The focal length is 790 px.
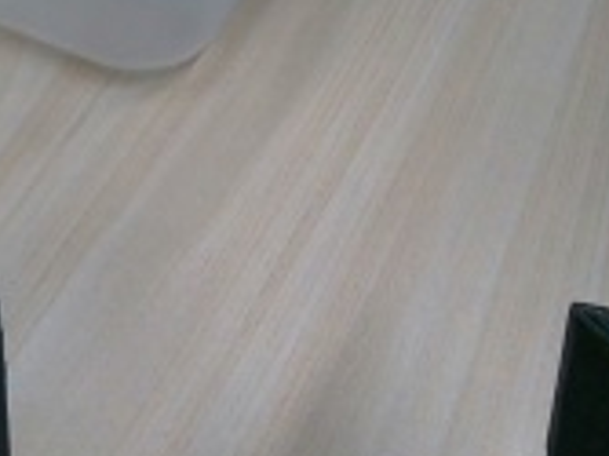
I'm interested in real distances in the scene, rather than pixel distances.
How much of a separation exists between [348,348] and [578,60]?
4.58 inches

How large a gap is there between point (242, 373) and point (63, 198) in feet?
0.185

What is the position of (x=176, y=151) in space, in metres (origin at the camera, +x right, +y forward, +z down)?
(-0.030, 0.185, -0.018)

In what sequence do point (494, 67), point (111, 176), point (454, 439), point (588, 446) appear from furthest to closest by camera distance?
1. point (494, 67)
2. point (111, 176)
3. point (454, 439)
4. point (588, 446)

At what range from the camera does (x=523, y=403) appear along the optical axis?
0.165 meters

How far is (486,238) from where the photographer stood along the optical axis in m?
0.188

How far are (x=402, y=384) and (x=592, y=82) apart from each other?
0.111m

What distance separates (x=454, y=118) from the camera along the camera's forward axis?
0.208 m

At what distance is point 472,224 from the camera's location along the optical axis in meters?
0.189

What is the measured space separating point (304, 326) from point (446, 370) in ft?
0.100

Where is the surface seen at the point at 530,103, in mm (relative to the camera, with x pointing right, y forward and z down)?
(58, 217, -32)

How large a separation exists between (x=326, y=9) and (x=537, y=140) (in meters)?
0.066

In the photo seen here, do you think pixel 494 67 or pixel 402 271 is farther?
pixel 494 67

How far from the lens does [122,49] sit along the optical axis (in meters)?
0.188

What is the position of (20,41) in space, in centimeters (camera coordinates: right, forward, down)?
(-7.1, 19.6, -4.6)

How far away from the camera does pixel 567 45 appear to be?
0.233m

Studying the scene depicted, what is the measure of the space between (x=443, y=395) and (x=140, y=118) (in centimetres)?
9.4

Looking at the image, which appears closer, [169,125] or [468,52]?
[169,125]

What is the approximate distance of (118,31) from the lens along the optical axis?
0.605ft

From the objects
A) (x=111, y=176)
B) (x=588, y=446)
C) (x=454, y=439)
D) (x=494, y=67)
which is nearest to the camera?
(x=588, y=446)

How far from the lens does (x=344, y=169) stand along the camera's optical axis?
0.630 ft

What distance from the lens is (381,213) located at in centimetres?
18.6

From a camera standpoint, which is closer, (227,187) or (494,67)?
(227,187)
